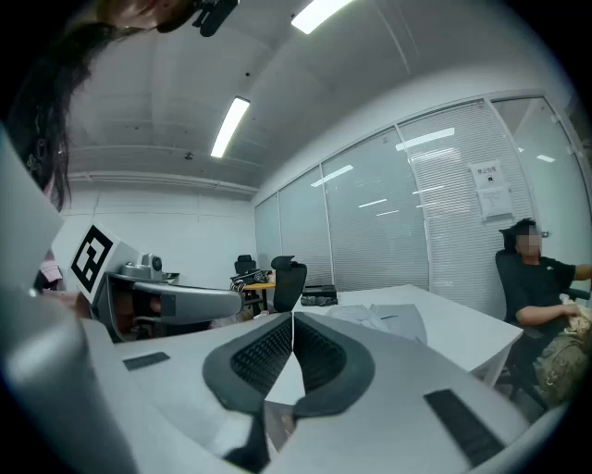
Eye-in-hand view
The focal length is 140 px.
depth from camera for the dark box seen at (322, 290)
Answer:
Roughly 3.3 feet
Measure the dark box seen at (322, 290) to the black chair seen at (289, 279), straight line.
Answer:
Roughly 1.5 feet
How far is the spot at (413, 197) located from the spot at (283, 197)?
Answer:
Roughly 6.7 feet
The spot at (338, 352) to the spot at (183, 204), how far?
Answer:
Roughly 11.7 feet
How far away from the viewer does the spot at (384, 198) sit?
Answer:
Roughly 4.2 feet
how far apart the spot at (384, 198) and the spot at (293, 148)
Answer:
Roughly 6.2 feet
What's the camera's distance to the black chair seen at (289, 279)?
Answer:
Roughly 4.5 feet
